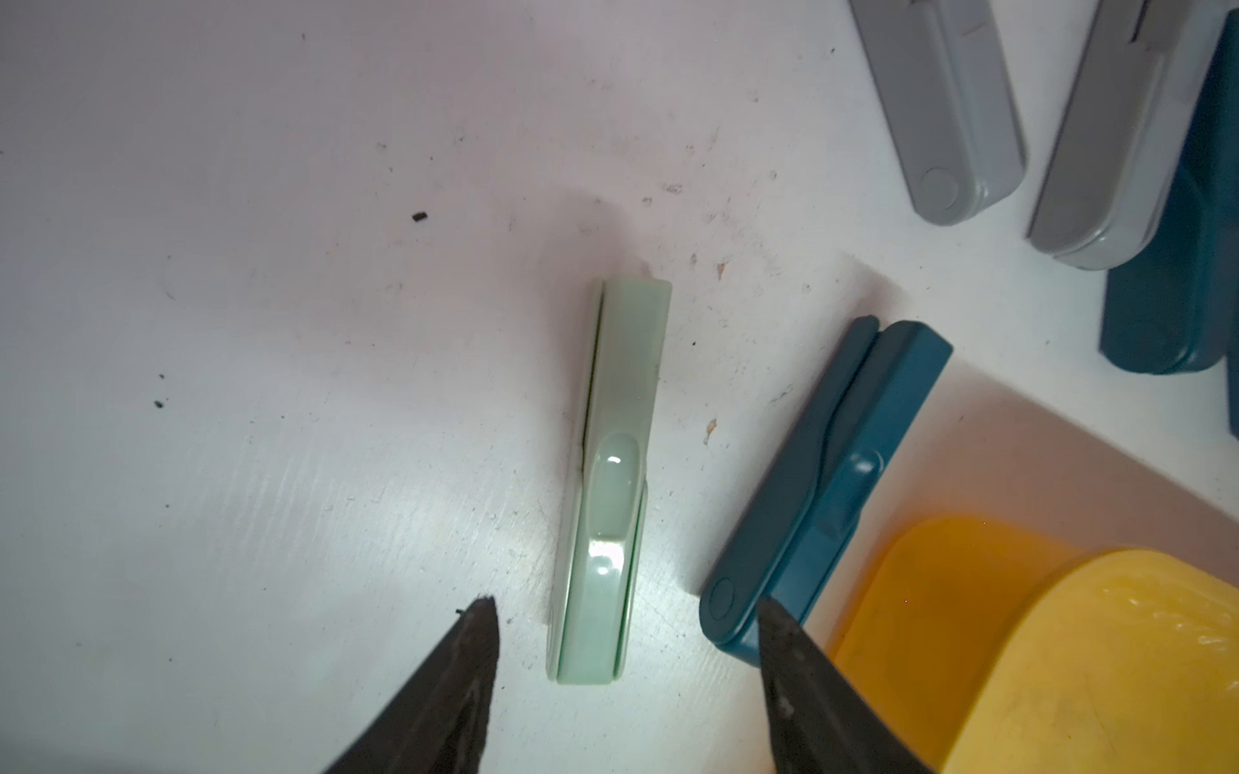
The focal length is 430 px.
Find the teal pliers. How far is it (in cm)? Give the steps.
Pixel: (825, 482)
Edges: (726, 653), (910, 321)
Size in pixels = √((910 - 726)² + (653 - 321)²) = 380 px
Real size ≈ 13.8 cm
Distance from the camera = focal length · real size / size in pixels = 430 · 13.8 / 380 = 15.6 cm
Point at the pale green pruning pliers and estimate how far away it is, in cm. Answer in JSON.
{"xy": [614, 482], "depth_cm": 15.3}
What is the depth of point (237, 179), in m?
0.143
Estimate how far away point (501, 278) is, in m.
0.161
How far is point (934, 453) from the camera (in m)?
0.206
